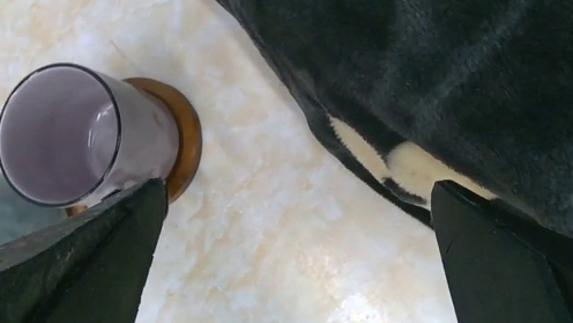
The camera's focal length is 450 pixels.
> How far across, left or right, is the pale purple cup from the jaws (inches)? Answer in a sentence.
Measured left/right from the fingertips, the pale purple cup sits 6.7 inches left.
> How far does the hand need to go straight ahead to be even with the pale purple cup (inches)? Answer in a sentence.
The remaining forward travel before the fingers are even with the pale purple cup is 5.3 inches.
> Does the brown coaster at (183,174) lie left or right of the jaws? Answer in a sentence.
With respect to the fingers, the brown coaster at (183,174) is located on the left.
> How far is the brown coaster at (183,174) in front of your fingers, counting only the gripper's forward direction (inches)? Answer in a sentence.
The approach depth from the fingertips to the brown coaster at (183,174) is about 4.6 inches.
